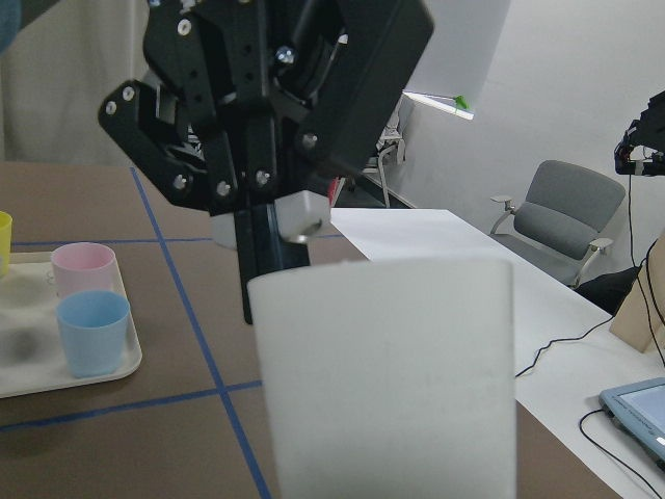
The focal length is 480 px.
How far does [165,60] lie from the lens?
178 millimetres

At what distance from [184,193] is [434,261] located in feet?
0.329

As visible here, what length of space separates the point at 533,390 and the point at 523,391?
0.025 meters

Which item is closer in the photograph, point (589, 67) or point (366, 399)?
point (366, 399)

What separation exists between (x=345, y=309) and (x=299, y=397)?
3.0cm

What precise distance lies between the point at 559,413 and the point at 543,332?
281 mm

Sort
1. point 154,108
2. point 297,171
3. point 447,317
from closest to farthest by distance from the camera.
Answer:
point 447,317
point 297,171
point 154,108

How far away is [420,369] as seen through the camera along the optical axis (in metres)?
0.120

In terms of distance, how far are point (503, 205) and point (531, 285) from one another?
1812 millimetres

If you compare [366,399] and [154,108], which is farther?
[154,108]

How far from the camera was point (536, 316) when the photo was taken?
3.829 ft

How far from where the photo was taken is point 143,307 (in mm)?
707

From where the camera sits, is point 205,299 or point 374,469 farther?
point 205,299

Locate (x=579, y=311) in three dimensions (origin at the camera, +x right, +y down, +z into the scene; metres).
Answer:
(0.634, 0.164, 1.241)

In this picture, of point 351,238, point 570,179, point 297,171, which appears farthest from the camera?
point 570,179

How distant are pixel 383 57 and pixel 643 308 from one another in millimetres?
1207

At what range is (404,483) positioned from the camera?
127 mm

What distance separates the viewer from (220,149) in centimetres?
16.7

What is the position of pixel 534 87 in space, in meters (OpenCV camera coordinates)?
(1.169, -0.932, 2.795)

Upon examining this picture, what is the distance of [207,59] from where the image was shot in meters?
0.167

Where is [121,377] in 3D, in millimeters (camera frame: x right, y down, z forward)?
(-251, 153, 567)

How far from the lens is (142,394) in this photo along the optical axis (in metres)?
0.559

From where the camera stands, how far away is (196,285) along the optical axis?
78.6 cm
